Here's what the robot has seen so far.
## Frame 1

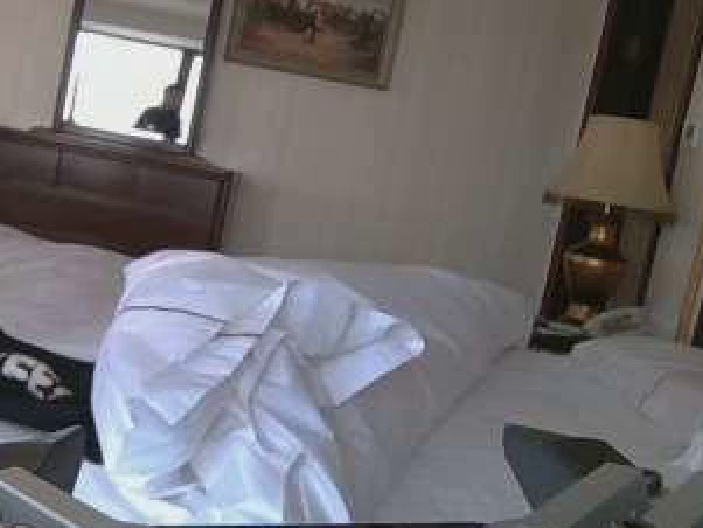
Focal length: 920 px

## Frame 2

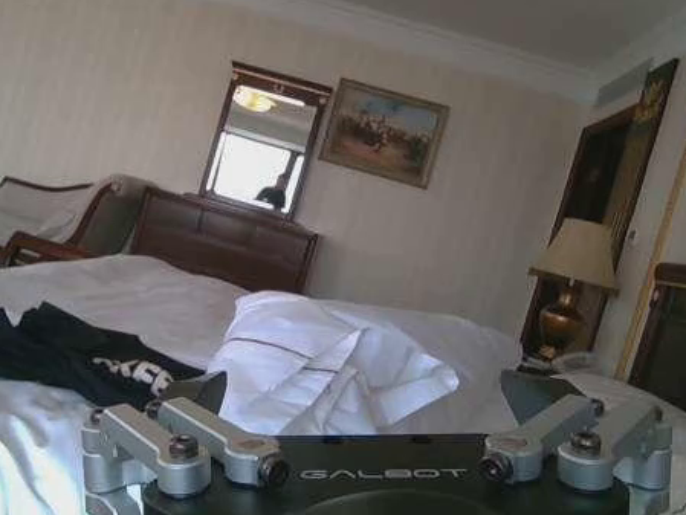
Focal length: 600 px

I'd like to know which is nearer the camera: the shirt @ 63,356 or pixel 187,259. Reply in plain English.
Of the two, the shirt @ 63,356 and pixel 187,259, the one nearest the camera is the shirt @ 63,356.
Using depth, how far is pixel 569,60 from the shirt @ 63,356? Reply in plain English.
In the real scene, pixel 569,60 and the shirt @ 63,356 are separated by 3.90 m, point to point.
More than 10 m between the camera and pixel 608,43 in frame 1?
No.
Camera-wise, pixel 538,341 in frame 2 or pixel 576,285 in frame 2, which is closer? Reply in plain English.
Out of pixel 538,341 in frame 2 and pixel 576,285 in frame 2, closest to the camera is pixel 576,285 in frame 2.
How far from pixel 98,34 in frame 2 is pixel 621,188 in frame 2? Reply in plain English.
Pixel 98,34 in frame 2 lies at a distance from pixel 621,188 in frame 2 of about 3.48 m.
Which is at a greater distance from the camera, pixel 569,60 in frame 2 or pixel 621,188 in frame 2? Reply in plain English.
Between pixel 569,60 in frame 2 and pixel 621,188 in frame 2, the one lying at greater depth is pixel 569,60 in frame 2.
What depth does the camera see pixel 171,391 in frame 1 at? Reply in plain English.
In camera coordinates, pixel 171,391 in frame 1 has a depth of 0.76 m.
